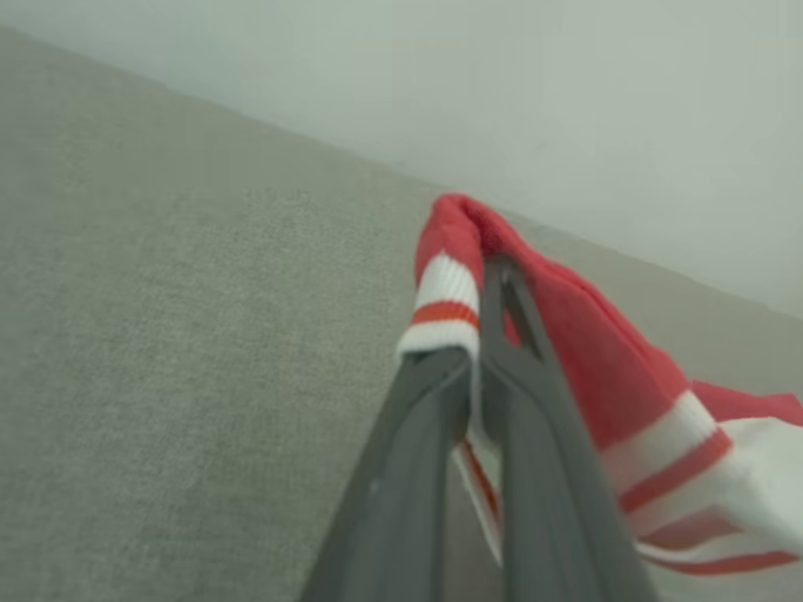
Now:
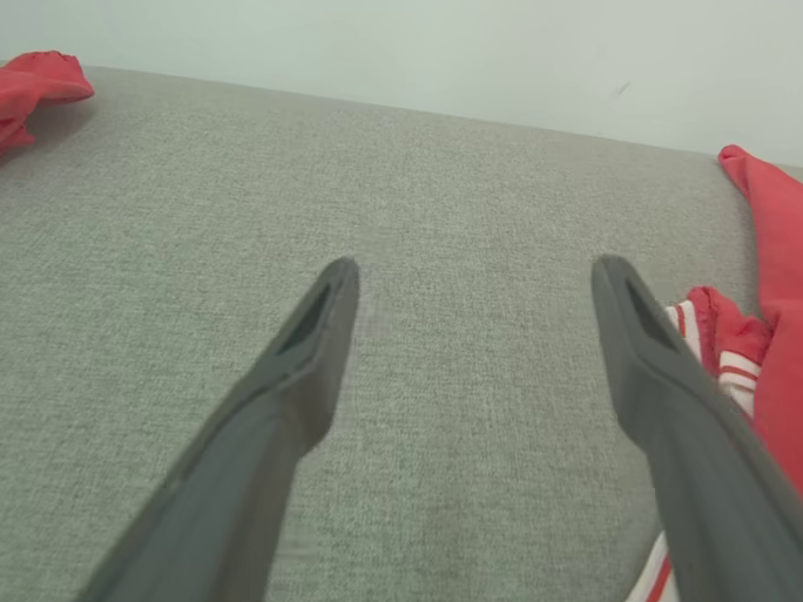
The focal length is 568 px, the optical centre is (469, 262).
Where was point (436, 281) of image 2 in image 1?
[290, 429]
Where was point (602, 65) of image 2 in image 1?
[520, 133]
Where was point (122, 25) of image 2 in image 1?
out of view
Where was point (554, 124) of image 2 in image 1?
[459, 179]
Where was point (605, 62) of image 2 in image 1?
[523, 131]
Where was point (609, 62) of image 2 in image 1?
[528, 132]
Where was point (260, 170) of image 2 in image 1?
[90, 216]
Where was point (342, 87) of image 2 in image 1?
[233, 82]
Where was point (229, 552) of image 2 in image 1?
on the gripper
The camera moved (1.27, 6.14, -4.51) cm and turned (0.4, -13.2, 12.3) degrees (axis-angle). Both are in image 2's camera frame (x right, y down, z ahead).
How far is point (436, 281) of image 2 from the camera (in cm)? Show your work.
Same point in image 1: (290, 429)
Lens distortion: small
Corrected for the turn = (290, 429) rotated by (-0.4, 13.2, -12.3) degrees = (463, 447)
Parallax in y = 447 − 281 = 166 px
Pixels from centre = 447 − 262 = 185 px
Depth = (focal length × move down − pixels from centre × move ahead) ÷ parallax = (568 × 6.14 − 185 × (-4.51)) ÷ 166 = (3487.52 − (-834.35)) ÷ 166 = 4321.87 ÷ 166 = 26.0 cm
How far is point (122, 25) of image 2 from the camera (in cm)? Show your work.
Same point in image 1: out of view, so can't triangulate
Depth by eye ≈ 54.3 cm
